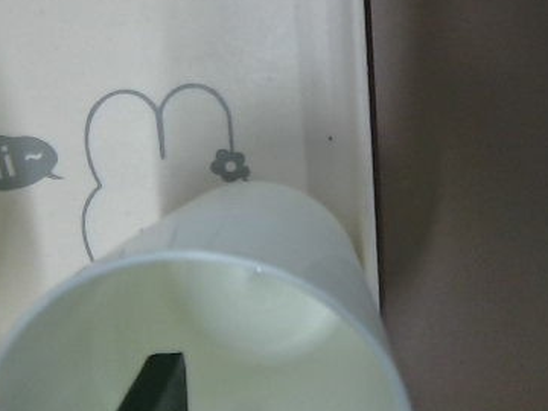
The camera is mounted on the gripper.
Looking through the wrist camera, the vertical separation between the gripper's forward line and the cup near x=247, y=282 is 0.2 cm up.
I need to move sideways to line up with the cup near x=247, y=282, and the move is 4.4 cm left.
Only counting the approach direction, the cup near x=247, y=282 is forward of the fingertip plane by 4.8 cm.
